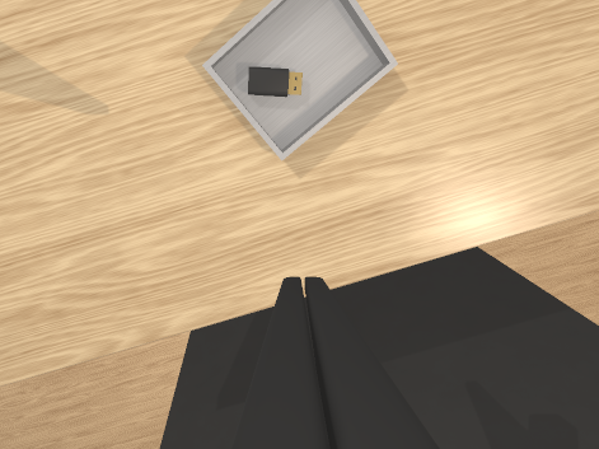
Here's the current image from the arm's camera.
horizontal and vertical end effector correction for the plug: Left: 1.1 cm, up: 7.4 cm
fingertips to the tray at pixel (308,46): Right: 1.2 cm, up: 9.7 cm, forward: 13.7 cm
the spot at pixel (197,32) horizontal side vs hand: Left
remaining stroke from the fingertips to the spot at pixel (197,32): 13.6 cm
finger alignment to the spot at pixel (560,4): Right: 18.2 cm, up: 12.5 cm
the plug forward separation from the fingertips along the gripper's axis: 12.5 cm
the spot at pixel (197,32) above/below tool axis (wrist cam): Up: 10.5 cm
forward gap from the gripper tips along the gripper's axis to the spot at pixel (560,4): 15.1 cm
